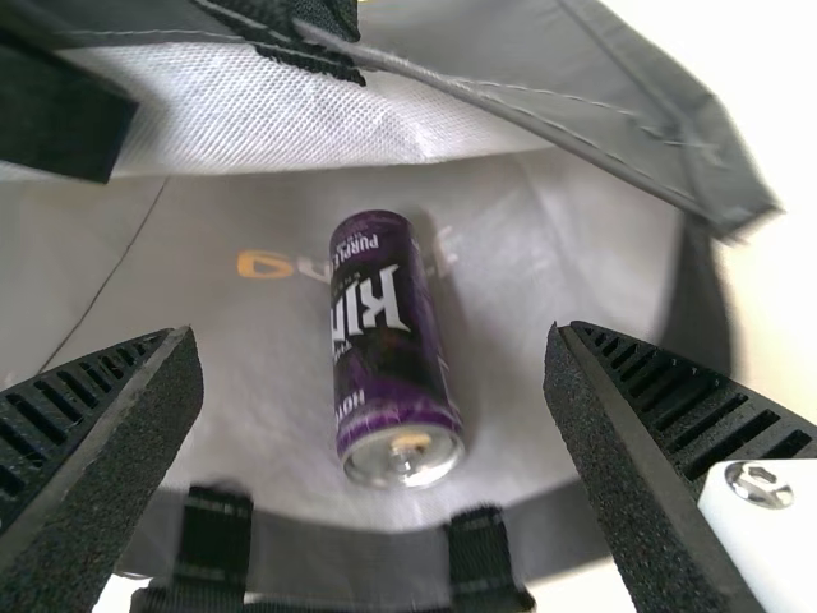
the can at (x=396, y=411) width (real):
0.051 m
